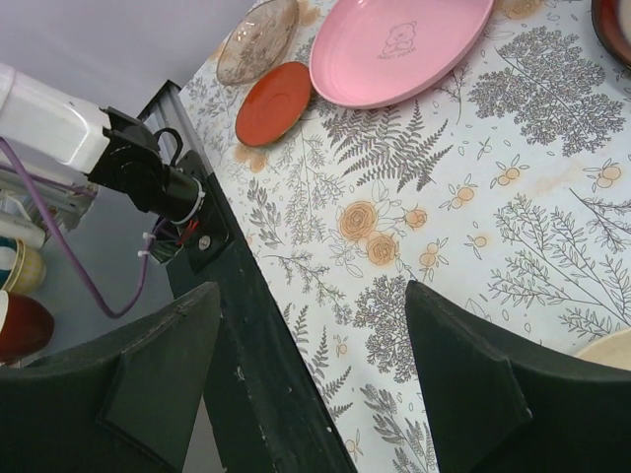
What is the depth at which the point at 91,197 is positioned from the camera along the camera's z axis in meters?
0.730

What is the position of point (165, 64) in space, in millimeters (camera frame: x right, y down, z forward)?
(-262, -307, 669)

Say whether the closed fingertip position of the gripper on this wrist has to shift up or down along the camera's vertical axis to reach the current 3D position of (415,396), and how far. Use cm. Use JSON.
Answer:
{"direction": "down", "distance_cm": 9.4}

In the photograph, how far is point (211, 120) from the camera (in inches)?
22.59

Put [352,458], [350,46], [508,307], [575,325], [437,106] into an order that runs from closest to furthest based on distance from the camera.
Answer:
[575,325] < [508,307] < [352,458] < [437,106] < [350,46]

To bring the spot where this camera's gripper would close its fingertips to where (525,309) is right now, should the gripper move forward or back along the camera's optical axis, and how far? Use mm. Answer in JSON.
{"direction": "forward", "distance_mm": 109}

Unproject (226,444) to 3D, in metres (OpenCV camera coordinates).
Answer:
(-0.084, 0.191, 0.360)

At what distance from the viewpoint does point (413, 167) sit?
0.347 metres

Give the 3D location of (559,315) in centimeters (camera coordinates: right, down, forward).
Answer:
(15.6, 4.8, 24.6)

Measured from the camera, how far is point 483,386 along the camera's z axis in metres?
0.080

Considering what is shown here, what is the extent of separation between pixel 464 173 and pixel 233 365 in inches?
11.08

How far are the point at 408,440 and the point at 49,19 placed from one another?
71.0 cm

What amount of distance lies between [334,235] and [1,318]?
545 millimetres

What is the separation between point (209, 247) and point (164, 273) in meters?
0.093

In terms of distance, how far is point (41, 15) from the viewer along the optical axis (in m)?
0.553

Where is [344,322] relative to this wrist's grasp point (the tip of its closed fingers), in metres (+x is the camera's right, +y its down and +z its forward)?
(0.026, 0.051, 0.183)

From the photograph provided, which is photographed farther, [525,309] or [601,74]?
[601,74]

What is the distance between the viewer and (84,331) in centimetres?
58.2

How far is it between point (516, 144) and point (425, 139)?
0.254 feet

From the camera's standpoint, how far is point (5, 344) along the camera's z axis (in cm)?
57.1

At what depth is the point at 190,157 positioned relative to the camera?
0.563 m

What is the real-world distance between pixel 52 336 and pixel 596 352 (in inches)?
28.88

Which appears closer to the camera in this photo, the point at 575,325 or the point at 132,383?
the point at 132,383

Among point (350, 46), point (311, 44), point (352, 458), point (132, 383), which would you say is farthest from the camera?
point (311, 44)

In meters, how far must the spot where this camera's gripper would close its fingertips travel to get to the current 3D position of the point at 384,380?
0.180

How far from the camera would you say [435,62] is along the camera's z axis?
37.0 centimetres

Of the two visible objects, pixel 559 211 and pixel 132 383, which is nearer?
pixel 132 383
